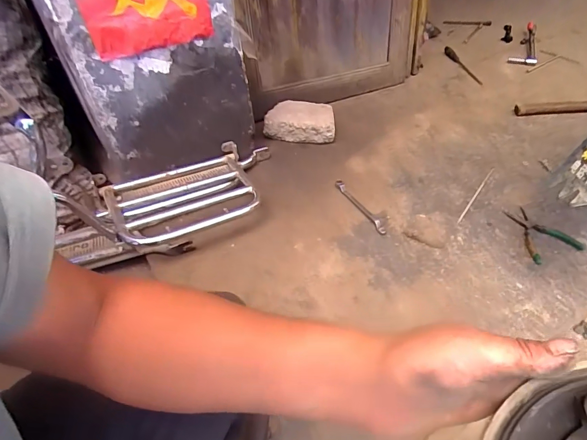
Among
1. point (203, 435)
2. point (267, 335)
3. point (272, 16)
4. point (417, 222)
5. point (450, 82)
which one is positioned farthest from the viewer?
point (450, 82)

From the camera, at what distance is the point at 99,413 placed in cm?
37.9

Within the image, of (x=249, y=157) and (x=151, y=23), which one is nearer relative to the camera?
(x=151, y=23)

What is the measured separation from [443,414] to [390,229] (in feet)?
2.396

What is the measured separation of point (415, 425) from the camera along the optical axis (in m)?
0.238

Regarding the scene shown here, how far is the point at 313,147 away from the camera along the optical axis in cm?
124.8

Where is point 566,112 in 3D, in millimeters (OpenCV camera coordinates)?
(982, -389, 1302)

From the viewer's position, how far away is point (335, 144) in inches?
49.11

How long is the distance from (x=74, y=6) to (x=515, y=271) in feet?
3.455

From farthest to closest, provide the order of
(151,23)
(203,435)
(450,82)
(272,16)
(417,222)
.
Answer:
(450,82) → (272,16) → (417,222) → (151,23) → (203,435)

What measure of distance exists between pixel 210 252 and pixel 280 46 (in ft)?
2.284

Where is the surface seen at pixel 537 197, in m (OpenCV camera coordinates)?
(0.680, -0.064, 1.014)

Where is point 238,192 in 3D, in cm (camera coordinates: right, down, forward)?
(-13.5, -6.9, 98.2)

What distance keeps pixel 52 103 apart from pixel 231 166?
0.473 metres

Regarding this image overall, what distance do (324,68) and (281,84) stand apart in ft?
0.545

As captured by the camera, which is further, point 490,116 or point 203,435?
point 490,116

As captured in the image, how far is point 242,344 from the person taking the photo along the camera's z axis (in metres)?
0.286

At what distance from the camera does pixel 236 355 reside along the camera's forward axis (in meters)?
0.285

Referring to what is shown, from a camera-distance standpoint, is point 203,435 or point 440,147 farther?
point 440,147

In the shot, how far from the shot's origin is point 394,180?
108.9 centimetres

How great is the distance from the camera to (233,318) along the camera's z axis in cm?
30.8

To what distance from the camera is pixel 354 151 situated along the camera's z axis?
47.34 inches

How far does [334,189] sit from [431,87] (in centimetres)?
76.3
